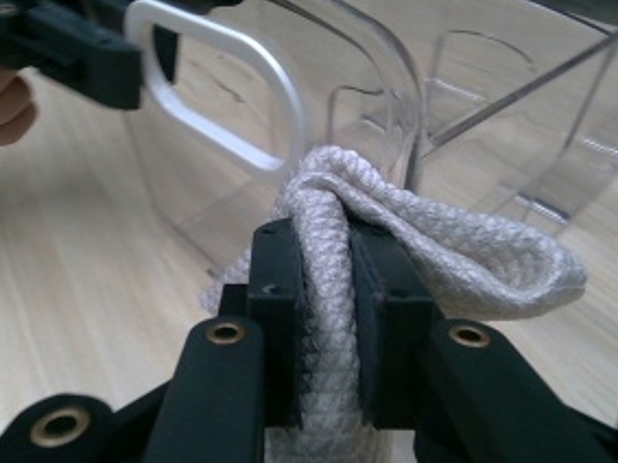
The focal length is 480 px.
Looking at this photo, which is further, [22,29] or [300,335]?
[22,29]

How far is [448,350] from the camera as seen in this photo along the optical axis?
0.07 metres

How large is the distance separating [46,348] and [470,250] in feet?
0.61

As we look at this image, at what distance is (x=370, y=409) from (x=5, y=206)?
0.896 ft

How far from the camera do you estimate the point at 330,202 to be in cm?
10.0

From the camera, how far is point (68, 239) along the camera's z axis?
0.820ft

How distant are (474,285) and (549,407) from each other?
44mm

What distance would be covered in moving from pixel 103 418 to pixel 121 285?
184 mm

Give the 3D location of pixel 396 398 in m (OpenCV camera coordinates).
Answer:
(0.014, 0.027, 0.077)

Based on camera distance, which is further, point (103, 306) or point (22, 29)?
point (103, 306)

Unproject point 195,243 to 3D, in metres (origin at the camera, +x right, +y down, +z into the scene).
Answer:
(-0.061, 0.006, 0.248)

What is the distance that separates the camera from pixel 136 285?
0.746 feet

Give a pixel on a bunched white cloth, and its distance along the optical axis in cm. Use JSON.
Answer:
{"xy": [466, 256], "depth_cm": 10.4}

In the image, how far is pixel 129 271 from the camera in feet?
0.77

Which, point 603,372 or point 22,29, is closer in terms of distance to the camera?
point 22,29

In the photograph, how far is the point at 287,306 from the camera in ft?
0.24

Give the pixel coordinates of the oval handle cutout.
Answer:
(219, 81)

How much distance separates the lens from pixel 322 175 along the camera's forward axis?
0.10 m

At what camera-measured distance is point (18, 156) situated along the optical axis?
1.005 ft
